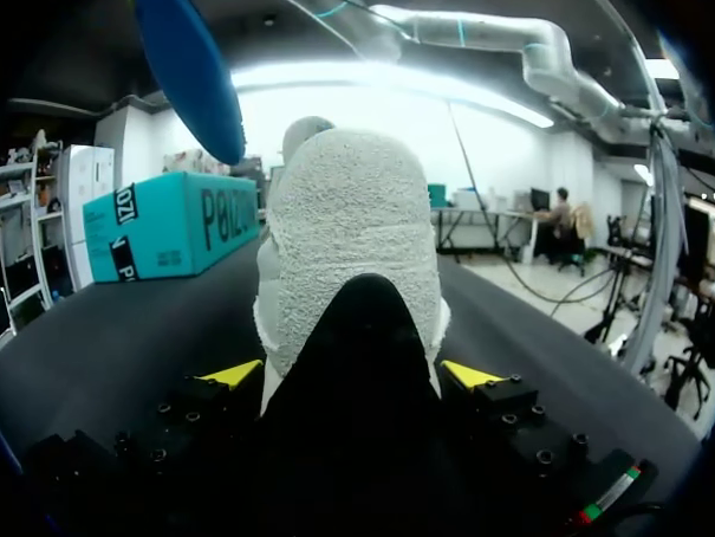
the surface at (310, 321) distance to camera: 8.2 cm.
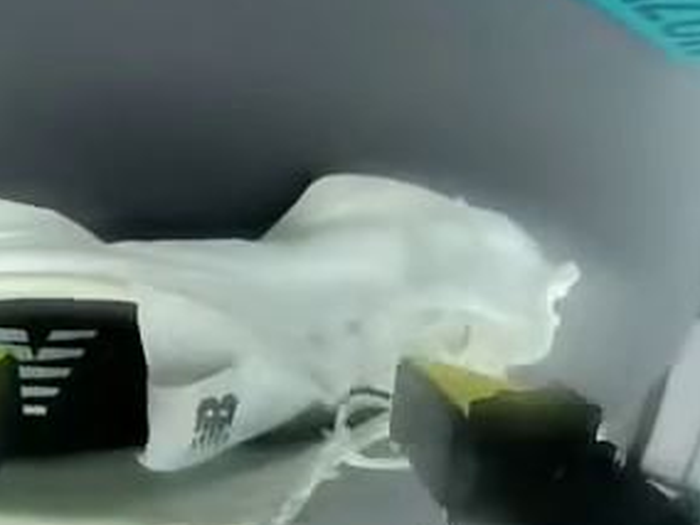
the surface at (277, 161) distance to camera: 20.7 cm.
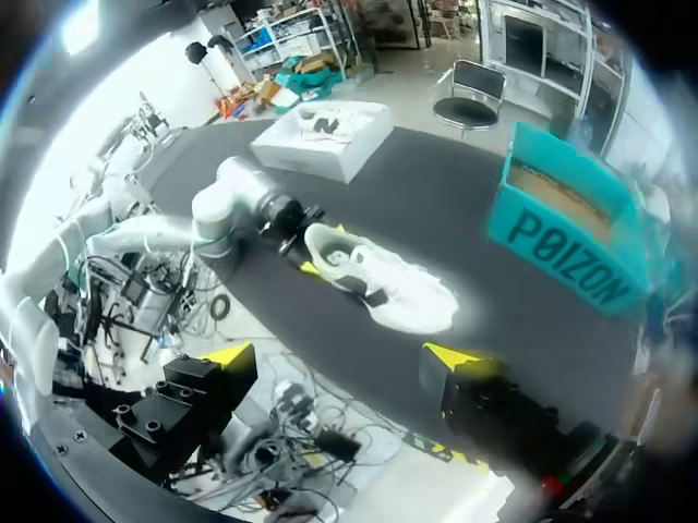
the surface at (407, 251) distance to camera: 45.3 cm.
